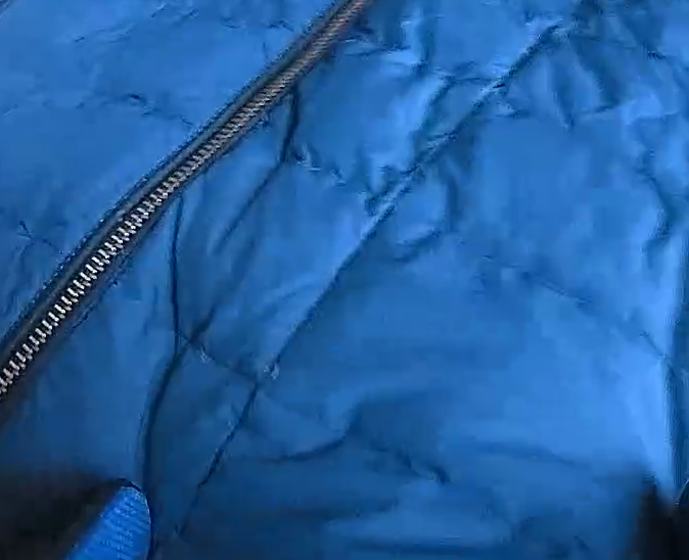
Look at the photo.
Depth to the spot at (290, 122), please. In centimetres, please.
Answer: About 16.3cm.
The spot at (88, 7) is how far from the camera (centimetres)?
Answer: About 21.6cm.
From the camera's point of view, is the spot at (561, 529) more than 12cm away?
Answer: No.
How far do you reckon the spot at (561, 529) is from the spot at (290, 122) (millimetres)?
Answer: About 118mm.
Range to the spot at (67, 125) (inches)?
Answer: About 6.8in.
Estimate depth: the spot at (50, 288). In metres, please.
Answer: About 0.136m.
